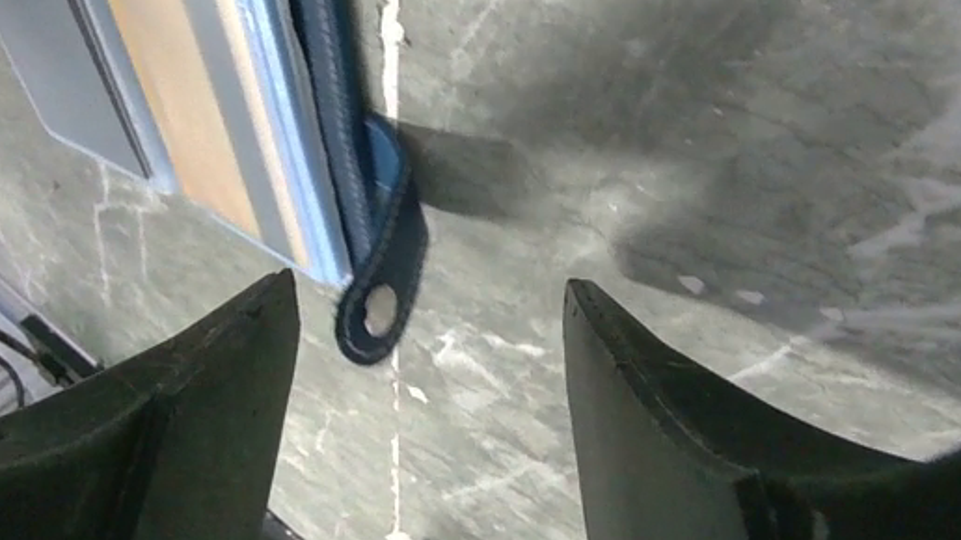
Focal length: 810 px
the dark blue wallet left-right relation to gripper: left
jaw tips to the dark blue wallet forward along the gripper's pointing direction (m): 0.04
